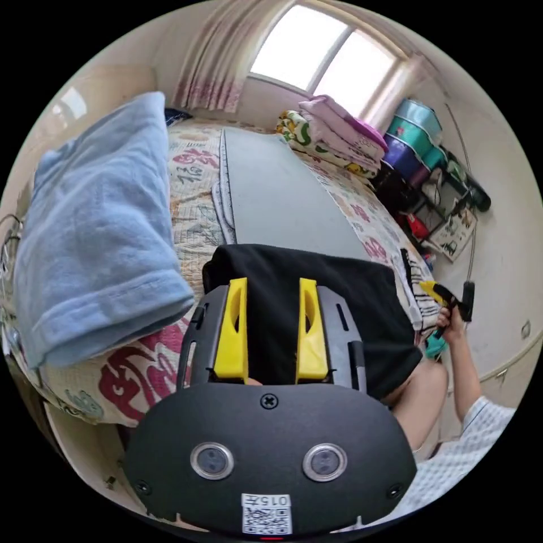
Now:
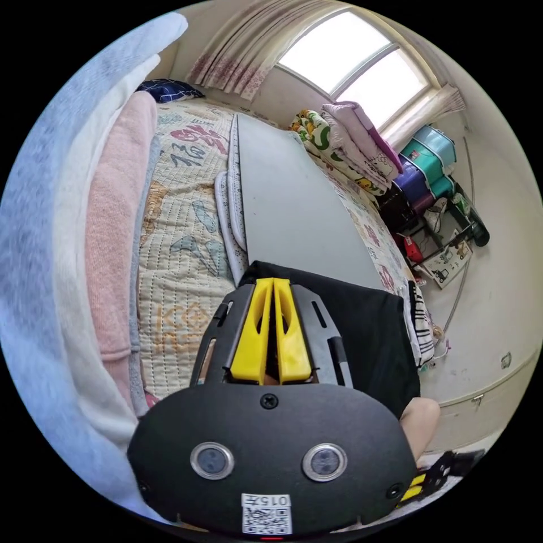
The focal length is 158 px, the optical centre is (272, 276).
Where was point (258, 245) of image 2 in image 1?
[242, 223]
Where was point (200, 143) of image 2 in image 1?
[197, 163]
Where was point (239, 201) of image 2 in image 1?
[229, 200]
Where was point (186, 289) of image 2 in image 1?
[198, 253]
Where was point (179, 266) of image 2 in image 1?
[193, 241]
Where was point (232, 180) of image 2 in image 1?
[224, 186]
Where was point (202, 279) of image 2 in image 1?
[208, 247]
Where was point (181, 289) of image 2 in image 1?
[195, 252]
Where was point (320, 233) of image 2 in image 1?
[295, 212]
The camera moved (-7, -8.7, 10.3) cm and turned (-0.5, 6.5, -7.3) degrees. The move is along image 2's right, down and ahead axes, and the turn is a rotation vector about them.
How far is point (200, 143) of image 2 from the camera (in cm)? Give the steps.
Match in image 1: (197, 163)
Lens distortion: too large to triangulate
Estimated depth ≈ 31.6 cm
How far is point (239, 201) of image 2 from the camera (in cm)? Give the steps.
Match in image 1: (229, 200)
Lens distortion: too large to triangulate
Estimated depth ≈ 26.8 cm
